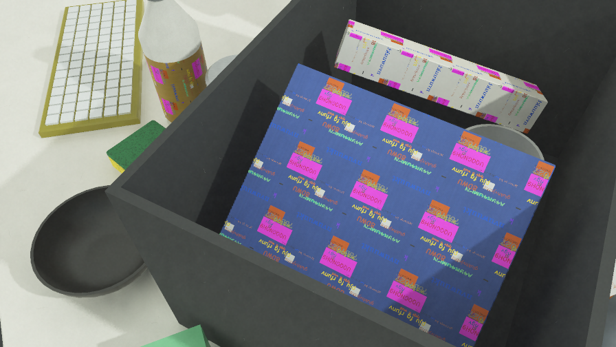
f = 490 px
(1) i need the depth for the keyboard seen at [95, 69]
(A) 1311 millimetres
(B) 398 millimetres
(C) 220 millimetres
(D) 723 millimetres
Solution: (D) 723 millimetres
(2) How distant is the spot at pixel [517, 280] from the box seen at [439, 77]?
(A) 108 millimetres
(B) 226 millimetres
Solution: (B) 226 millimetres
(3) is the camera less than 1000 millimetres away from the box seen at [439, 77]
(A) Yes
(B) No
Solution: (A) Yes
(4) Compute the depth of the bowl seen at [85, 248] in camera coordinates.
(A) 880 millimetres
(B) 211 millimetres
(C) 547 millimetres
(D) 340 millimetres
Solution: (C) 547 millimetres
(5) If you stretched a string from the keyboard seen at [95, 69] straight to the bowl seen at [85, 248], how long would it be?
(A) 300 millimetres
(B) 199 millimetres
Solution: (A) 300 millimetres
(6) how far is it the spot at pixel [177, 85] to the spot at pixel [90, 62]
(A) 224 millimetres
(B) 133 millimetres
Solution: (A) 224 millimetres
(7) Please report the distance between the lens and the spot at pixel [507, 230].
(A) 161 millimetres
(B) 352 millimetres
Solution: (B) 352 millimetres
